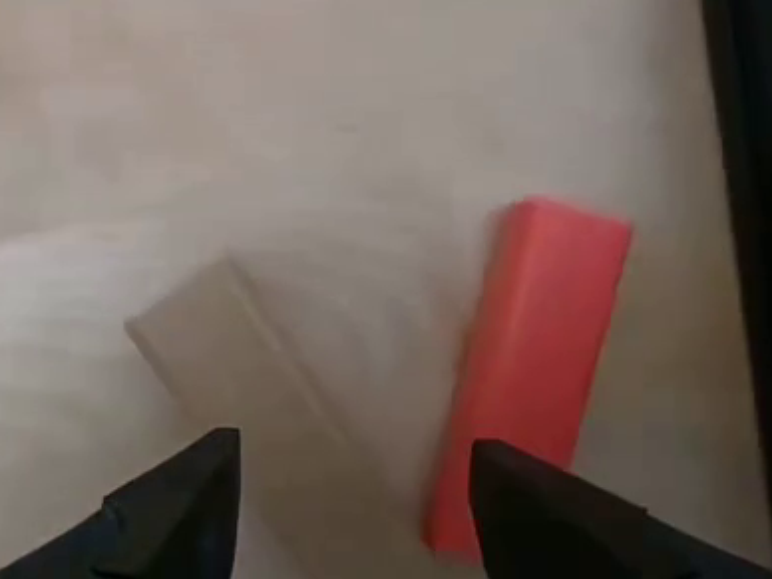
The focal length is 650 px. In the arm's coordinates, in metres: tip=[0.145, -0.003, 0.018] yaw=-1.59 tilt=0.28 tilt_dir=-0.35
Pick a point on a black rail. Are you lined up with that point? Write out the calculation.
Black rail: at (771, 277)
Going straight down, the gripper lands at: (330, 413)
Error right in the picture ~ 0.094 m
Error up in the picture ~ 0.030 m
Picture right, in the arm's axes = (cos(yaw), sin(yaw)) = (cos(-1.59), sin(-1.59)) = (-0.019, -1.000)
Picture up, in the arm's axes = (-sin(yaw), cos(yaw)) = (1.000, -0.019)
Move = error right * picture right + error up * picture up = 0.094 * (-0.019, -1.000) + 0.030 * (1.000, -0.019) = (0.028, -0.095) m
Goal = tip + move = (0.145, -0.003) + (0.028, -0.095) = (0.173, -0.098) m
Distance to move = sqrt(0.028**2 + (-0.095)**2) = 0.099 m
Lined up (within 0.02 m)? 0.099 >= 0.02, so no
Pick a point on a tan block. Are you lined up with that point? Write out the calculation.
Tan block: at (275, 456)
Going straight down, the gripper lands at: (330, 413)
Error right in the picture ~ -0.012 m
Error up in the picture ~ -0.009 m
Picture right, in the arm's axes = (cos(yaw), sin(yaw)) = (cos(-1.59), sin(-1.59)) = (-0.019, -1.000)
Picture up, in the arm's axes = (-sin(yaw), cos(yaw)) = (1.000, -0.019)
Move = error right * picture right + error up * picture up = -0.012 * (-0.019, -1.000) + (-0.009) * (1.000, -0.019) = (-0.009, 0.012) m
Goal = tip + move = (0.145, -0.003) + (-0.009, 0.012) = (0.136, 0.009) m
Distance to move = sqrt((-0.009)**2 + 0.012**2) = 0.015 m
Lined up (within 0.02 m)? 0.015 < 0.02, so yes
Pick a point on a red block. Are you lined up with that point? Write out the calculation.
Red block: at (530, 377)
Going straight down, the gripper lands at: (330, 413)
Error right in the picture ~ 0.040 m
Error up in the picture ~ 0.009 m
Picture right, in the arm's axes = (cos(yaw), sin(yaw)) = (cos(-1.59), sin(-1.59)) = (-0.019, -1.000)
Picture up, in the arm's axes = (-sin(yaw), cos(yaw)) = (1.000, -0.019)
Move = error right * picture right + error up * picture up = 0.040 * (-0.019, -1.000) + 0.009 * (1.000, -0.019) = (0.008, -0.040) m
Goal = tip + move = (0.145, -0.003) + (0.008, -0.040) = (0.153, -0.043) m
Distance to move = sqrt(0.008**2 + (-0.040)**2) = 0.041 m
Lined up (within 0.02 m)? 0.041 >= 0.02, so no
